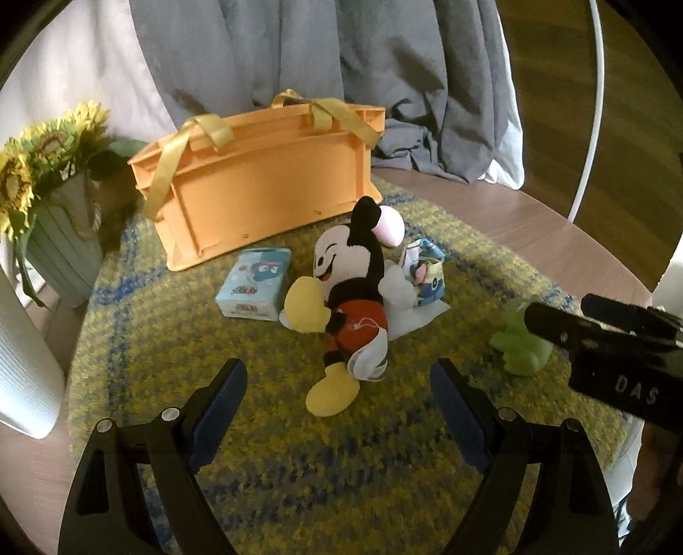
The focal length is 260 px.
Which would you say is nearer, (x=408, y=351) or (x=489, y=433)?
(x=489, y=433)

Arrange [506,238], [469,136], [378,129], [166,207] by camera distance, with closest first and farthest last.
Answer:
[166,207], [378,129], [506,238], [469,136]

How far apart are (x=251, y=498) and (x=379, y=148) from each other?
0.573 metres

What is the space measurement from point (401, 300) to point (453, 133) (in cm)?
47.9

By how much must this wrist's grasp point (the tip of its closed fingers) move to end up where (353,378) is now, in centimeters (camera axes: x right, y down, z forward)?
(1.0, 1.9, 2.5)

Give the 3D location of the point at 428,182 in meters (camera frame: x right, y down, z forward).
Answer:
(0.171, -0.204, 0.448)

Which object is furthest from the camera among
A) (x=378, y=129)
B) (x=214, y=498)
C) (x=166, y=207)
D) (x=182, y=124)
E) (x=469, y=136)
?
(x=469, y=136)

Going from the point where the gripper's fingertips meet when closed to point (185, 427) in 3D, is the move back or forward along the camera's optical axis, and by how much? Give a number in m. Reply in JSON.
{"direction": "back", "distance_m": 0.067}

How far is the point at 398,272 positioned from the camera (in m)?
0.146

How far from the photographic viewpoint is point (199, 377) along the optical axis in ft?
0.554

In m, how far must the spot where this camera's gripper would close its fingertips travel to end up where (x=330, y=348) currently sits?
0.038

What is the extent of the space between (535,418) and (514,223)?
32.3 centimetres

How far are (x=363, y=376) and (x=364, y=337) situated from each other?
0.078ft

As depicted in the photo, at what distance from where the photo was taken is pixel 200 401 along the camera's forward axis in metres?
0.075

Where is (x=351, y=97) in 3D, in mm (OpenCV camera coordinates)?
(29, -409, 448)

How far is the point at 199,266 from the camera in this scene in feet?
0.864

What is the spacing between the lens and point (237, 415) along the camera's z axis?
5.89 inches

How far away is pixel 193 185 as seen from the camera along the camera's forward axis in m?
0.215

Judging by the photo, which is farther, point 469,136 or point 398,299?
point 469,136

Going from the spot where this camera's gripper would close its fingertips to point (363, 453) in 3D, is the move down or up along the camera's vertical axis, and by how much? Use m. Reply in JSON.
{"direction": "down", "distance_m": 0.061}

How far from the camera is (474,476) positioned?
11.2 cm

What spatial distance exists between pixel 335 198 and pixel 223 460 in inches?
11.92

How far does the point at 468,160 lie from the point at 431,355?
17.49 inches

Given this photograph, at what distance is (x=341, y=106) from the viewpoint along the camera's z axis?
0.216 meters

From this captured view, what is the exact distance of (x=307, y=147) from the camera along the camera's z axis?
25.0cm

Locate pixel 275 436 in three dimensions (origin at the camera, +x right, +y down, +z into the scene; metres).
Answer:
(-0.039, 0.090, 0.140)

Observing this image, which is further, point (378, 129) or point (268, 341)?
point (378, 129)
